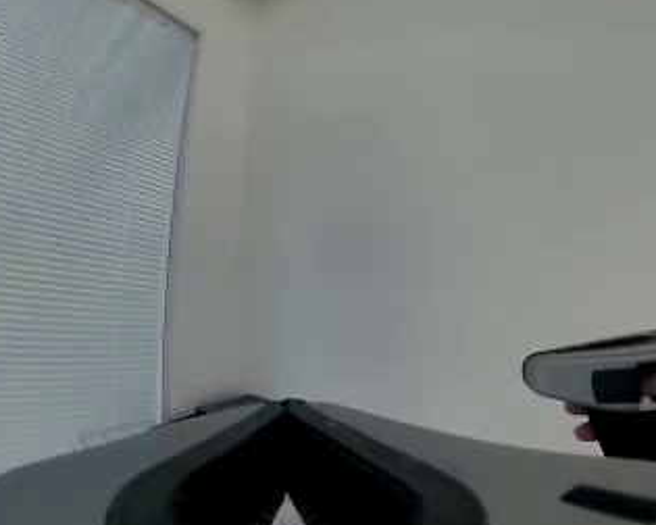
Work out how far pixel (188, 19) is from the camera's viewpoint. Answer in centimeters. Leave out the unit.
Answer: 109.7
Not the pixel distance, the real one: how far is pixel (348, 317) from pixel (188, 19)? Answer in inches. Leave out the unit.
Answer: 56.2
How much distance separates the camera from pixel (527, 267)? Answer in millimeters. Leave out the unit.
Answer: 745
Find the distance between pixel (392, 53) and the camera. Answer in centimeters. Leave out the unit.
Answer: 100.8
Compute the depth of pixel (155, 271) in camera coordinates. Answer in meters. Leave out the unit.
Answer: 0.954
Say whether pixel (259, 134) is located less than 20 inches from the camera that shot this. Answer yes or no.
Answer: No.
